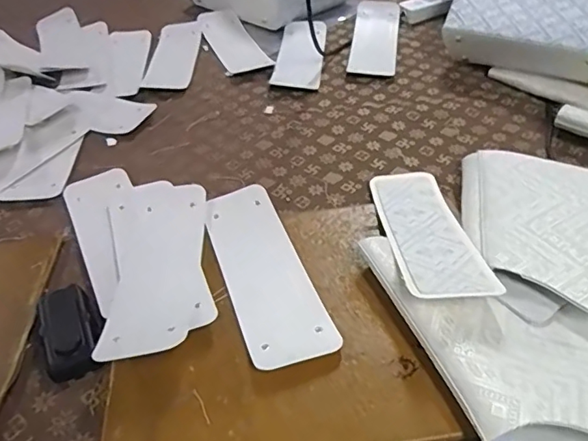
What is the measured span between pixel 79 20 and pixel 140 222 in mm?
659

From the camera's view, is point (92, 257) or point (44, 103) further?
point (44, 103)

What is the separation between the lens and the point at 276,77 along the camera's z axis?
2.993 ft

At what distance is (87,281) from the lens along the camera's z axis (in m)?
0.58

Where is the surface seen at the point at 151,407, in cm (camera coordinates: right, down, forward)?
(-12.6, 16.6, 45.5)

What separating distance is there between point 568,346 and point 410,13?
831 mm

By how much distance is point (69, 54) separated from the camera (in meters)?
1.00

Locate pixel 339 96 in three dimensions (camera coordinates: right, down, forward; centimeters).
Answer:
(7.8, -21.0, 86.9)

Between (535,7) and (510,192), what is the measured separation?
40.9 centimetres

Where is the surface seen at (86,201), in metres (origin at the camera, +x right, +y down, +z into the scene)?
(-0.276, -0.025, 0.681)

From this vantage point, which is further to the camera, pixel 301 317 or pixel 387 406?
pixel 301 317

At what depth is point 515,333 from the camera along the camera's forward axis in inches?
18.35

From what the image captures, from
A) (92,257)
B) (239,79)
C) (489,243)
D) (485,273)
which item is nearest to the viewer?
(485,273)

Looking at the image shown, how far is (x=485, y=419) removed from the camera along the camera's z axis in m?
0.40

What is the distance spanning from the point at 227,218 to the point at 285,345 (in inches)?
8.16

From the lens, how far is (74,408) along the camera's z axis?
0.47 meters

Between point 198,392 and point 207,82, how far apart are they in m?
0.62

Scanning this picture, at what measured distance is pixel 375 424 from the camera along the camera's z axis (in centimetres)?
43.5

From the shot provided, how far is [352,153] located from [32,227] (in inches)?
17.31

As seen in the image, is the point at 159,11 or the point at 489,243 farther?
the point at 159,11

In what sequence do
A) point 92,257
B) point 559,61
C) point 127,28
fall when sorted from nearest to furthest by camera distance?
point 92,257
point 559,61
point 127,28

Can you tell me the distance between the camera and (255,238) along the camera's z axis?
0.60 meters

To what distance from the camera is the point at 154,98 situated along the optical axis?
34.62 inches
